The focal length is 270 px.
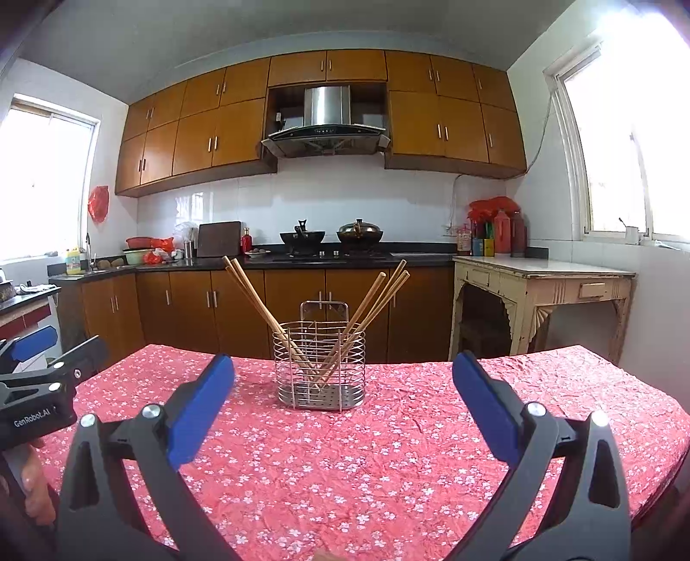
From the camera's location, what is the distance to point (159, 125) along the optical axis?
1.572m

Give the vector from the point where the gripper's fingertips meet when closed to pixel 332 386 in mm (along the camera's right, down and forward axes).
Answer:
(-22, 150, 321)

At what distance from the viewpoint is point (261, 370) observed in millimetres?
501

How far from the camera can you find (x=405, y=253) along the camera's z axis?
6.619 feet

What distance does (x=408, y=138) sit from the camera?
1.559 meters

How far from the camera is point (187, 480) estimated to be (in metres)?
0.199

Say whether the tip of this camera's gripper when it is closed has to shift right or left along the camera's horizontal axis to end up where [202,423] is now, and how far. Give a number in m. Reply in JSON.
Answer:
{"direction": "left", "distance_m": 0.052}

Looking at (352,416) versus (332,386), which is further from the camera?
(332,386)

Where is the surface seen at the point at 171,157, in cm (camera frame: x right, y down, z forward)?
(-137.7, -99.4, 161.9)

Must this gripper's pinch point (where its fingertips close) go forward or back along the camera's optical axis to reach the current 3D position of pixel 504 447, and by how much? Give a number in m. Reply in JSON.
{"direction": "back", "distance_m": 0.069}

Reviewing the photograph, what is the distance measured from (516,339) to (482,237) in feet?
4.340

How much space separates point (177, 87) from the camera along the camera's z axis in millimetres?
1512

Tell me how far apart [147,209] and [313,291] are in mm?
2038

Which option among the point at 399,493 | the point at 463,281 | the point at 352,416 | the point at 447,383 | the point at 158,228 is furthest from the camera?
the point at 158,228

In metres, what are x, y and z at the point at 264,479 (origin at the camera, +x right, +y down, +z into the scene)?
(-0.091, 0.225, 0.229)

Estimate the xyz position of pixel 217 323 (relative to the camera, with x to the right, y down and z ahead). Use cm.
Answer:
(-83.4, 27.1, 158.8)

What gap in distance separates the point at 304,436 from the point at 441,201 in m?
2.042

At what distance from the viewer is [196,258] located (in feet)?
6.290

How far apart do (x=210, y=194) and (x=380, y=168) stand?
57.51 inches

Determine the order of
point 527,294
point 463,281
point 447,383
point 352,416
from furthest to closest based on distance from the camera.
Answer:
point 463,281 > point 527,294 > point 447,383 > point 352,416

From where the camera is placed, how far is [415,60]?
1447 mm

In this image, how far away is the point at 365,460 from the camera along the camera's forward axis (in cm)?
27.1

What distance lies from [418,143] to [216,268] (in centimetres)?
155.4

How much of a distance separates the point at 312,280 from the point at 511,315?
1071 mm

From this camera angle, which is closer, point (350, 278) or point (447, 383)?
point (447, 383)

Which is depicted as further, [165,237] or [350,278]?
[165,237]

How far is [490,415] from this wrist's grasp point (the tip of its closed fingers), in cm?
7.5
